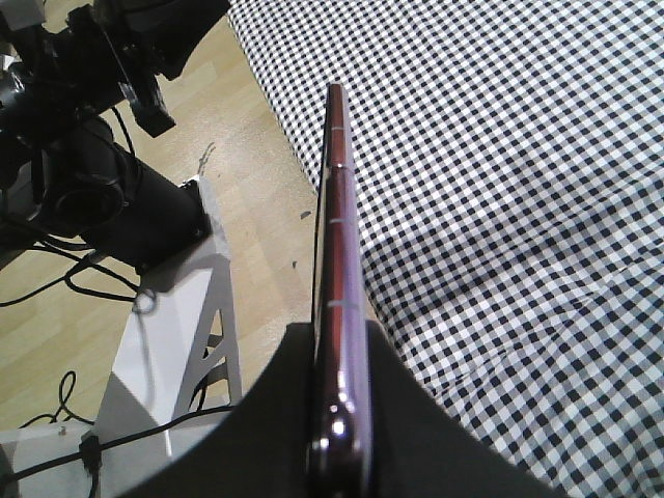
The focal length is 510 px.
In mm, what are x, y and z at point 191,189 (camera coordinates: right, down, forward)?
(-168, -48, 588)

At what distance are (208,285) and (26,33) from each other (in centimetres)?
29.7

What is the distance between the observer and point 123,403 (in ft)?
1.76

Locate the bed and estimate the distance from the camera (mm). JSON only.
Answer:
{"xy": [498, 156], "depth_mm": 745}

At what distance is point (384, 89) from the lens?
88.2 cm

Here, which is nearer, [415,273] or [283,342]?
[283,342]

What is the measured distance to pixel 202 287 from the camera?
0.55m

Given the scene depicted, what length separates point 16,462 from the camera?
0.46 metres

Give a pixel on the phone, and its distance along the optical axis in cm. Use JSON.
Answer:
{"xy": [338, 238], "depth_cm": 11.5}

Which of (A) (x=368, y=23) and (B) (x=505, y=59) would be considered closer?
(B) (x=505, y=59)

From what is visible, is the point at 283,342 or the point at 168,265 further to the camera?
the point at 168,265

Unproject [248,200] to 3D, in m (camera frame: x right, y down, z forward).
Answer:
(-0.277, -0.094, 1.586)

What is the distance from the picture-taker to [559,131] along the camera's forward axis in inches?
28.49

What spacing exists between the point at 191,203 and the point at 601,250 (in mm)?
492

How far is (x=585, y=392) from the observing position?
52.0 centimetres

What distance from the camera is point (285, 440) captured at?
0.233ft

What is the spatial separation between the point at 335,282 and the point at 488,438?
51.0 centimetres

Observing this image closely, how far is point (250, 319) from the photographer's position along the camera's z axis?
1403 mm

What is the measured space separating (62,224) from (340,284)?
422mm
